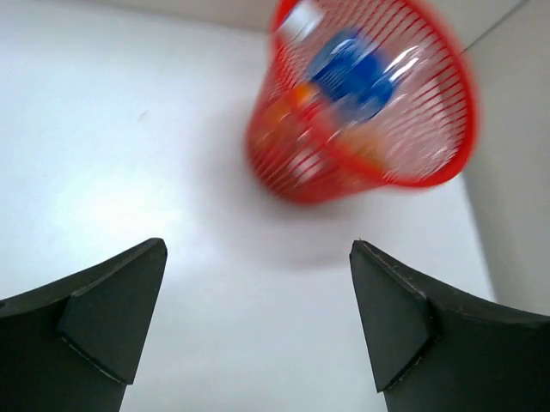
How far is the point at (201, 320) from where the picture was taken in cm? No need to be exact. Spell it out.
Forty-two centimetres

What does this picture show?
A red mesh basket holding plastic bottles and other items stands on a white surface, with two dark gripper fingers in the foreground.

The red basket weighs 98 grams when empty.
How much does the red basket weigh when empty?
The red basket weighs 98 grams when empty.

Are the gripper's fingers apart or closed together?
The gripper's fingers are apart.

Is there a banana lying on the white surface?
No, there is no banana on the white surface.

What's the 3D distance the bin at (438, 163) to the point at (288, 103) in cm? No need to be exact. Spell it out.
Nineteen centimetres

